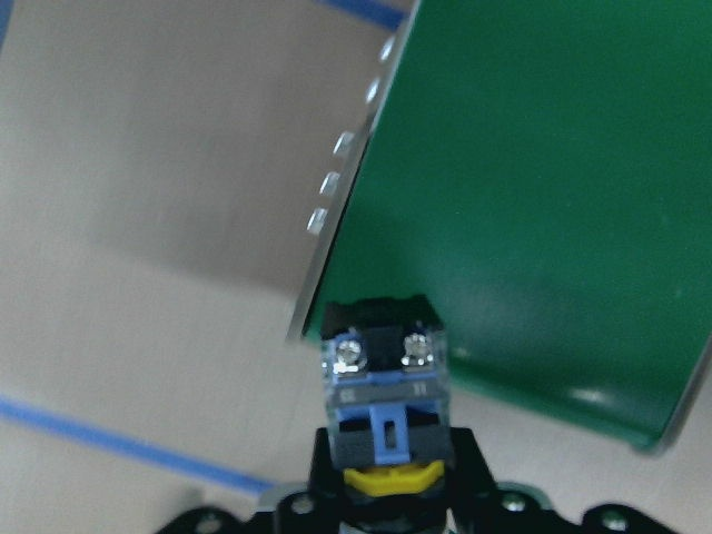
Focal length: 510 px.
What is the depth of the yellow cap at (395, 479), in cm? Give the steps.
True span: about 2.3 cm
Endpoints: (349, 484), (442, 475)
Span in pixels = sqrt((442 - 349)^2 + (484 - 475)^2) = 93 px
Depth = focal length * true span / span in pixels = 510 * 2.3 / 93 = 12.6 cm
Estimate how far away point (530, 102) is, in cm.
18.5
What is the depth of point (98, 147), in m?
0.248
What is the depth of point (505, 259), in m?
0.192
